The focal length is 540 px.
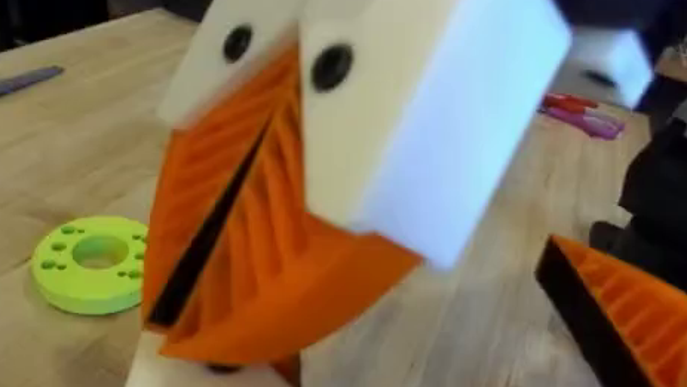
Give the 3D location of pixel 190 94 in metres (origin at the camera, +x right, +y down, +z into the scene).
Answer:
(-0.047, -0.031, 0.165)

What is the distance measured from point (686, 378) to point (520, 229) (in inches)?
18.01

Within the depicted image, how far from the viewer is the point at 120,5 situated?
2339 millimetres

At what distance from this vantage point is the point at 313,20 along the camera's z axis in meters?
0.134

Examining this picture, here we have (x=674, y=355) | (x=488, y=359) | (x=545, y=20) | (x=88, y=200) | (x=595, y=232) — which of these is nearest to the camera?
(x=674, y=355)

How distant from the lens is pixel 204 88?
163mm

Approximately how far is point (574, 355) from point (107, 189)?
1.310 ft

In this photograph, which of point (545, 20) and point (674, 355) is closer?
point (674, 355)

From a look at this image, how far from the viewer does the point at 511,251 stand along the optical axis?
502 millimetres

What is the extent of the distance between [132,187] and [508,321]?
334mm

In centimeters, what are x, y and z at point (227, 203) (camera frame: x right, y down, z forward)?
(-3.2, 0.3, 14.8)

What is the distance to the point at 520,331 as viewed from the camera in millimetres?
416

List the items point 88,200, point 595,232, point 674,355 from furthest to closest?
point 595,232, point 88,200, point 674,355

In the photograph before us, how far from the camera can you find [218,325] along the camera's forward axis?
127 mm

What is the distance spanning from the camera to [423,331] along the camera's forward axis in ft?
1.294

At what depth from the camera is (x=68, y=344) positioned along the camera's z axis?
12.62 inches

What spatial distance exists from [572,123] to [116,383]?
691 millimetres

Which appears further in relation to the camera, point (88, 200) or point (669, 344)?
point (88, 200)

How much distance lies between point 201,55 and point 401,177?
3.56 inches

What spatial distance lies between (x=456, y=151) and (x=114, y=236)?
0.331 metres

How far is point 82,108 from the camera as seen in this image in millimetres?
570

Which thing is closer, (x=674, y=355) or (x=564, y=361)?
(x=674, y=355)

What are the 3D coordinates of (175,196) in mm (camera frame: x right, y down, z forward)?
(-51, 1, 159)
